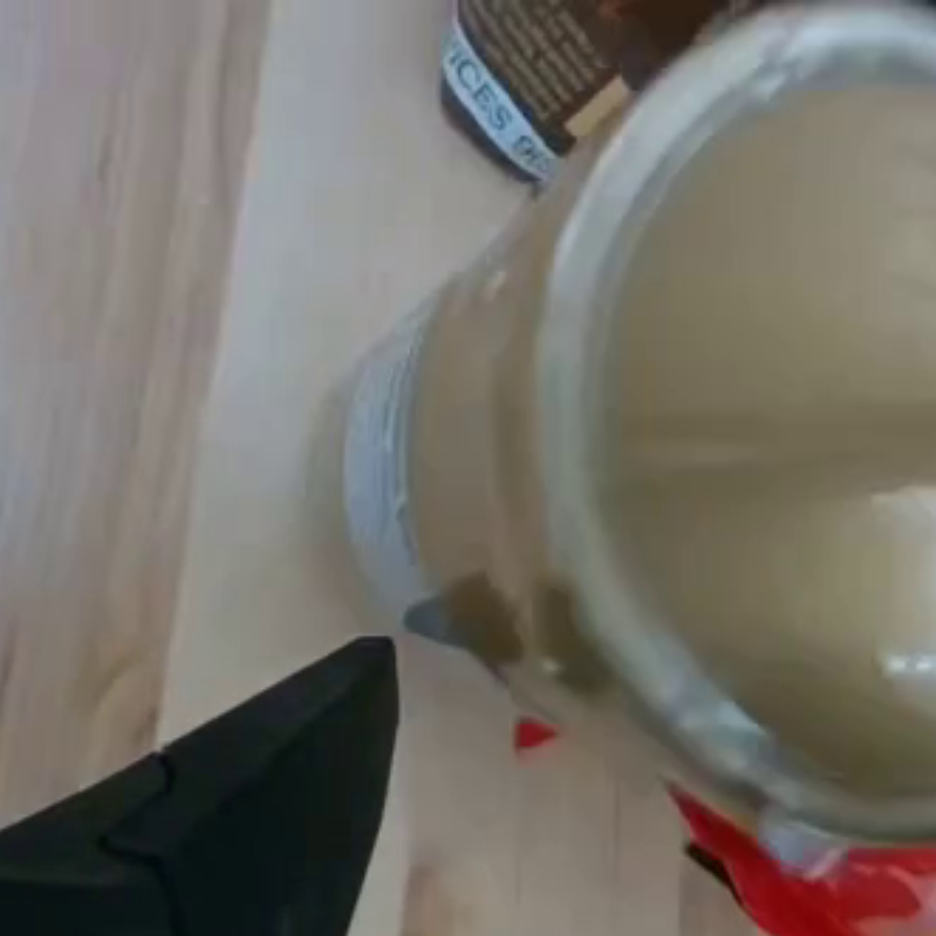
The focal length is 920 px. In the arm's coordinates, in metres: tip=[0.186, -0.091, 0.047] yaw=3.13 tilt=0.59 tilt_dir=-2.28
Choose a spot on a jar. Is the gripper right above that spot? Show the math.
Jar: at (804, 425)
Spot straight below the gripper: (506, 651)
Error right in the image ≈ -0.015 m (measured parallel to the ground, though from here the point appears right of the landing spot)
Error up in the image ≈ 0.022 m
Image right, in the arm's axes = (cos(yaw), sin(yaw)) = (cos(3.13), sin(3.13)) = (-1.000, 0.012)
Image up, in the arm's axes = (-sin(yaw), cos(yaw)) = (-0.012, -1.000)
Move = error right × image right + error up × image up = -0.015 × (-1.000, 0.012) + 0.022 × (-0.012, -1.000) = (0.015, -0.022) m
Goal = tip + move = (0.186, -0.091) + (0.015, -0.022) = (0.201, -0.113) m
Length of the move = √(0.015² + (-0.022)²) = 0.027 m
Lined up (within 0.02 m)? 0.027 ≥ 0.02, so no
